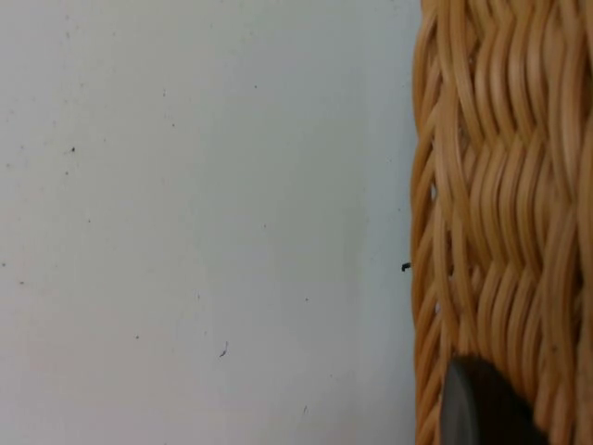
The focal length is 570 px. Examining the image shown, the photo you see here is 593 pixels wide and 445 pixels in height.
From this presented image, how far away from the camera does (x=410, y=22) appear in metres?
0.238

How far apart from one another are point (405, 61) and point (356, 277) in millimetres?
94

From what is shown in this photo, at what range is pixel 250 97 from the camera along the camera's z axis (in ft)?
0.740

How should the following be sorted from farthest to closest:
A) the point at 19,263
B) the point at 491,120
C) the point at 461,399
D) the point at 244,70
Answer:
the point at 244,70
the point at 19,263
the point at 491,120
the point at 461,399

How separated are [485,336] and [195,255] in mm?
116

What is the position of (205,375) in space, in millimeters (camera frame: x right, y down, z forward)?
(-36, 55, 219)

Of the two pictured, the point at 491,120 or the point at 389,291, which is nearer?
the point at 491,120

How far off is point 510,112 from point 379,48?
0.123 metres

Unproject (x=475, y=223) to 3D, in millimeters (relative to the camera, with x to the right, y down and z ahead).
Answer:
(42, -2, 136)

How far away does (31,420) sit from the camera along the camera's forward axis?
0.607 feet

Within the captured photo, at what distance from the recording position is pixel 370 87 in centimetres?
24.1

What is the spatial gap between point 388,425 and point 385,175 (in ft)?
0.370

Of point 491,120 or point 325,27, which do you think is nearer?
point 491,120

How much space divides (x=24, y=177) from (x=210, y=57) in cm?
8.0

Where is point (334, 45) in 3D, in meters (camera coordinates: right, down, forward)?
(0.015, -0.078, 0.238)

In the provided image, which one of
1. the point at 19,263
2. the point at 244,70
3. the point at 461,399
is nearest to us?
the point at 461,399

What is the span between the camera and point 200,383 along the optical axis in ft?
0.715

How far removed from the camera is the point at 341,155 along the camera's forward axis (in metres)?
0.241

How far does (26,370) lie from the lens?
0.603 ft

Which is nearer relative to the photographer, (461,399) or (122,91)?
(461,399)

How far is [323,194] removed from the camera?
240 mm

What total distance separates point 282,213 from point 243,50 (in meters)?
0.066

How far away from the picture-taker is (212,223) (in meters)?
0.218
